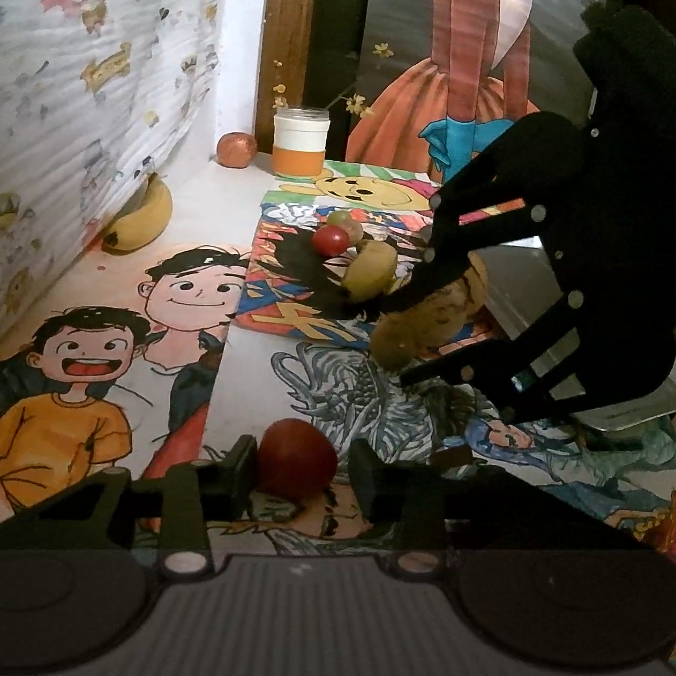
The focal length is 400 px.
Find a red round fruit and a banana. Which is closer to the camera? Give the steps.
Red round fruit: at (297, 459), depth ≈ 14.6 cm
Banana: at (371, 273), depth ≈ 27.2 cm
Depths: 14.6 < 27.2
Closer: red round fruit
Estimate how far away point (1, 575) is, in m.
0.043
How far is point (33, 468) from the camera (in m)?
0.141
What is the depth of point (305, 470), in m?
0.146
